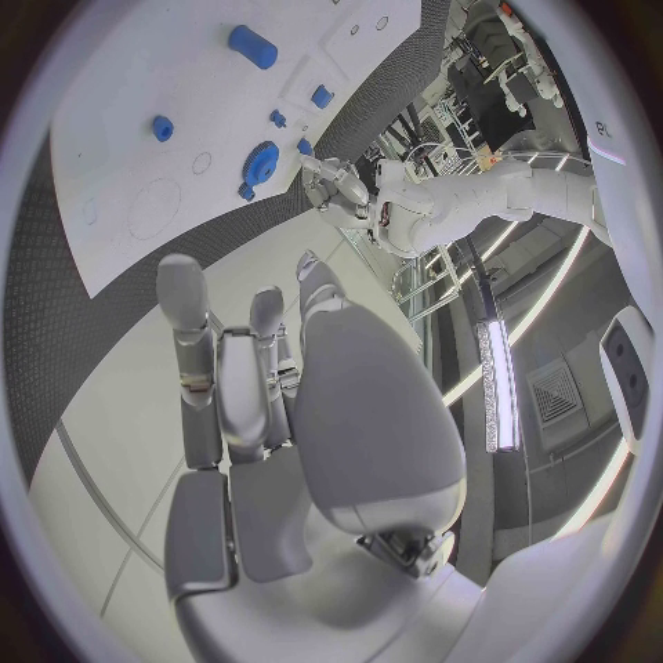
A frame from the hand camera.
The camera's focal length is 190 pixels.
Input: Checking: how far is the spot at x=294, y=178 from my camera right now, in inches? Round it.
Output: Around 15 inches.
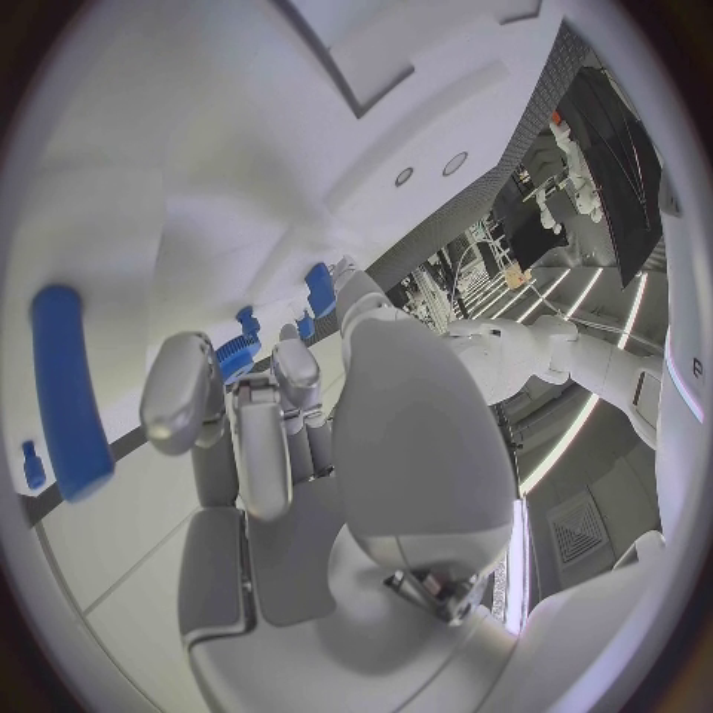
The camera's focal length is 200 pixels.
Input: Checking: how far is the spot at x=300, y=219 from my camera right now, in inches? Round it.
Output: Around 4 inches.
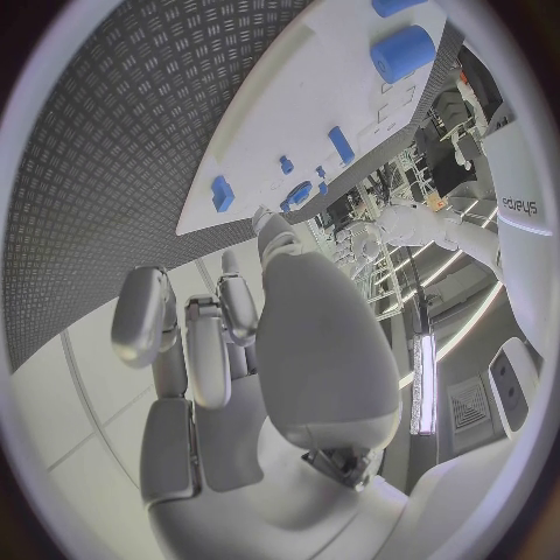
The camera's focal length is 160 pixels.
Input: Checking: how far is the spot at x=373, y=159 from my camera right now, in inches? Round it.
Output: Around 16 inches.
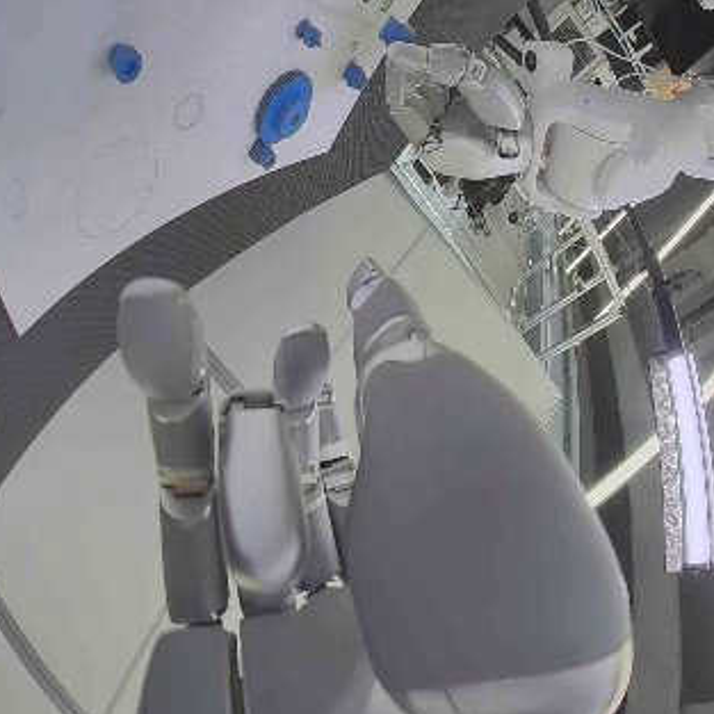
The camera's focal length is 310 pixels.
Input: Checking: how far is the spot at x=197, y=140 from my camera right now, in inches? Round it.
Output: Around 8 inches.
